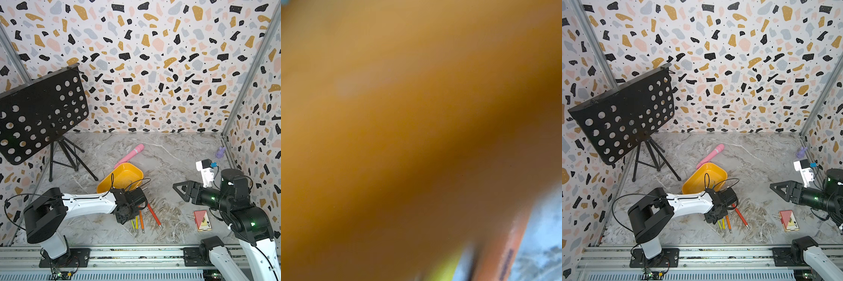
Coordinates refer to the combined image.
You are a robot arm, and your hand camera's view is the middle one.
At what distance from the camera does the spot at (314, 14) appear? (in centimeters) About 6.3 cm
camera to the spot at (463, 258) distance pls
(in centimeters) About 11.1 cm
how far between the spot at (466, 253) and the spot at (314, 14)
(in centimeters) About 9.8 cm
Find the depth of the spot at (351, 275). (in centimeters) About 8.4 cm
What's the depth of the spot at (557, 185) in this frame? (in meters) About 0.111 m
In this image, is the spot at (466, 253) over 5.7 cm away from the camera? Yes
